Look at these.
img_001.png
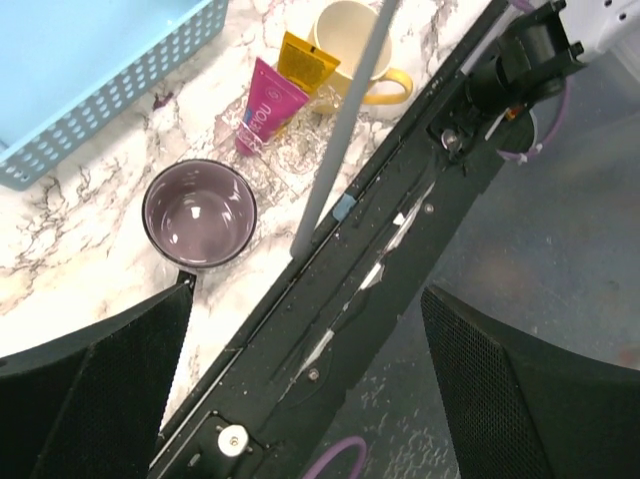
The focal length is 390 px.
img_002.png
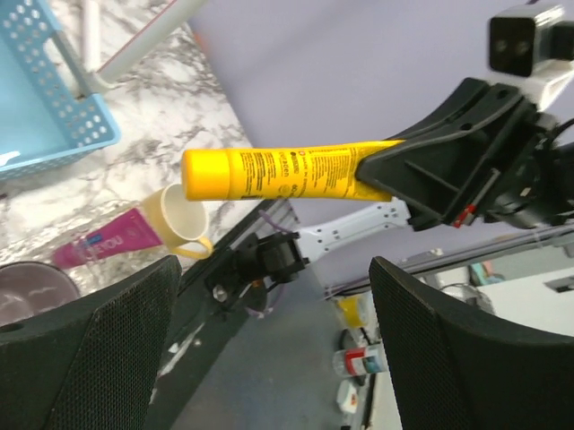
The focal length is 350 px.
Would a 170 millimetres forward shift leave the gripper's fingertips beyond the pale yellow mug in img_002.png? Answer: No.
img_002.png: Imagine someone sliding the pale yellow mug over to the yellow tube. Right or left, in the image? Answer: Right.
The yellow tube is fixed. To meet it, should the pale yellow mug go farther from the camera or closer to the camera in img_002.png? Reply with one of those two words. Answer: Closer.
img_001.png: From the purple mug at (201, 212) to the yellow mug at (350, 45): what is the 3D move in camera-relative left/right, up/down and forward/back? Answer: 150 millimetres right, 177 millimetres up, 19 millimetres forward.
